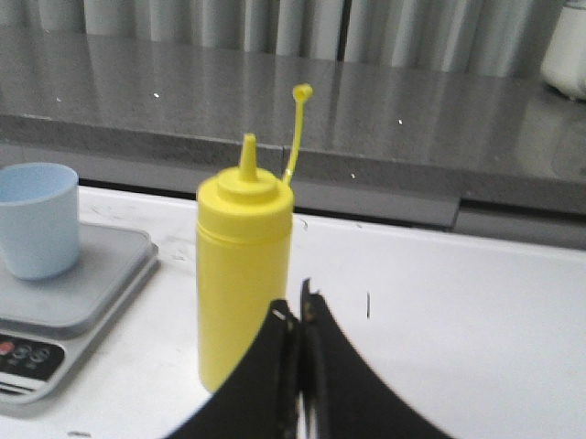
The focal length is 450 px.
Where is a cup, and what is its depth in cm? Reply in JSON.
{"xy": [39, 223], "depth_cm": 35.3}
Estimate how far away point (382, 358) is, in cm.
38.5
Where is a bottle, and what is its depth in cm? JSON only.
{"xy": [244, 214], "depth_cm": 26.4}
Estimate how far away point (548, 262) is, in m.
0.539
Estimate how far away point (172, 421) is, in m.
0.318
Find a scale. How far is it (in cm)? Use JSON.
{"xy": [58, 317], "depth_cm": 35.4}
